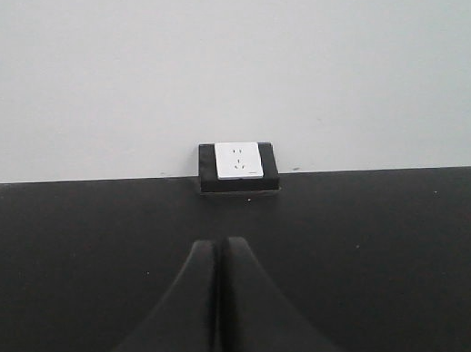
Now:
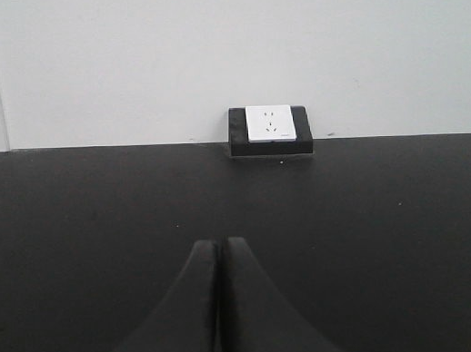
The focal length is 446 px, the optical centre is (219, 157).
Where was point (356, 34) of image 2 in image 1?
[319, 76]
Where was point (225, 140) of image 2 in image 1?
[195, 174]
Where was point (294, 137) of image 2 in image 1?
[261, 174]
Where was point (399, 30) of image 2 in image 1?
[358, 73]
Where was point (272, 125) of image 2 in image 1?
[240, 162]
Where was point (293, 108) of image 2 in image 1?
[260, 145]
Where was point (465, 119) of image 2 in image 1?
[420, 154]
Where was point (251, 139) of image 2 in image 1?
[220, 176]
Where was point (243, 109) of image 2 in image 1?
[212, 145]
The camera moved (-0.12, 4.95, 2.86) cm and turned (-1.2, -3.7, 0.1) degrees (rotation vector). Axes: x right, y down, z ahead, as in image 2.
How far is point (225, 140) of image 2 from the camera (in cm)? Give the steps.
Same point in image 1: (195, 174)
Lens distortion: small
Corrected for the turn = (195, 174) rotated by (1.2, 3.7, -0.1) degrees = (224, 165)
Parallax in y = 165 - 140 = 25 px
Pixels from centre = 165 - 157 = 8 px
Depth = (focal length * move down - pixels from centre * move ahead) / parallax = (446 * 4.95 - 8 * 2.86) / 25 = (2207.7 - 22.88) / 25 = 2184.82 / 25 = 87.4 cm
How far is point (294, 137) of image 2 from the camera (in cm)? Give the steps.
Same point in image 1: (261, 174)
Lens distortion: small
Corrected for the turn = (261, 174) rotated by (1.2, 3.7, -0.1) degrees = (290, 165)
Parallax in y = 165 - 137 = 28 px
Pixels from centre = 165 - 157 = 8 px
Depth = (focal length * move down - pixels from centre * move ahead) / parallax = (446 * 4.95 - 8 * 2.86) / 28 = (2207.7 - 22.88) / 28 = 2184.82 / 28 = 78.0 cm
